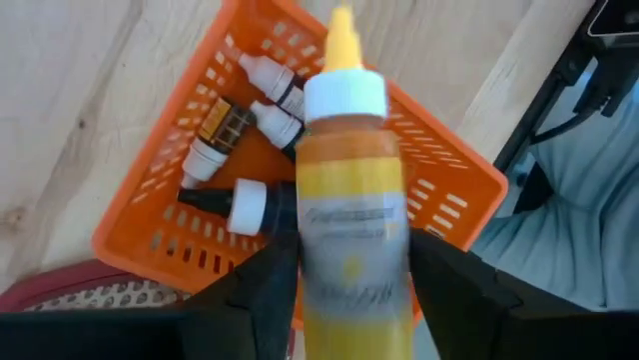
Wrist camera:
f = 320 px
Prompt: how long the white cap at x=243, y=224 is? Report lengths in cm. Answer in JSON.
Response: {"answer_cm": 2.5}

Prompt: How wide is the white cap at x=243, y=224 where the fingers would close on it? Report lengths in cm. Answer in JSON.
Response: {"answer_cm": 1.5}

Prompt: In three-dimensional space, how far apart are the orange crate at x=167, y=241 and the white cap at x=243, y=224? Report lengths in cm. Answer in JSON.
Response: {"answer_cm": 3.2}

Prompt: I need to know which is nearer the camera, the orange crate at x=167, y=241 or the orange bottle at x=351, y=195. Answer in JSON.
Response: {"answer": "orange bottle"}

